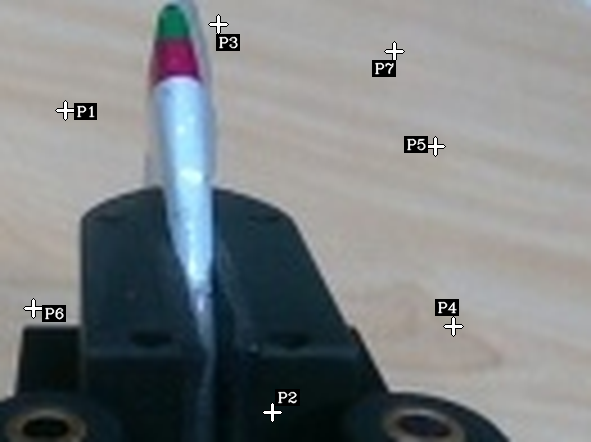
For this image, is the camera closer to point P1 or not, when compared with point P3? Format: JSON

{"estimate": true}

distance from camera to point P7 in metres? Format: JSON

{"estimate_m": 0.320}

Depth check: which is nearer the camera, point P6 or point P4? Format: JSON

{"estimate": "point P6"}

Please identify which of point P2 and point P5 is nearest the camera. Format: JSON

{"estimate": "point P2"}

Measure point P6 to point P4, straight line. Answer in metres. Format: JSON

{"estimate_m": 0.100}

